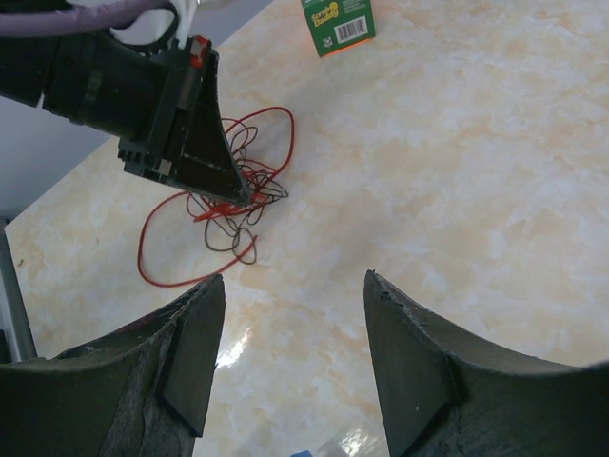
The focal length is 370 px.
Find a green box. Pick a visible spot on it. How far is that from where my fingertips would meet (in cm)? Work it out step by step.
Where the fingertips would meet: pixel (295, 282), depth ~ 14.9 cm
Green box: pixel (339, 23), depth ~ 41.5 cm
Ahead = object depth - fingertip depth = 41.5 - 14.9 = 26.6 cm
Right of the fingertips ~ 4.3 cm
Down from the fingertips ~ -25.4 cm
Straight-line distance = sqrt(ahead**2 + right**2 + down**2) = sqrt(26.6**2 + 4.3**2 + (-25.4)**2) = 37.0 cm
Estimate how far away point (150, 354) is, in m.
0.07
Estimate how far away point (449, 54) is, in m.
0.39
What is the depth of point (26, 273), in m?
0.46
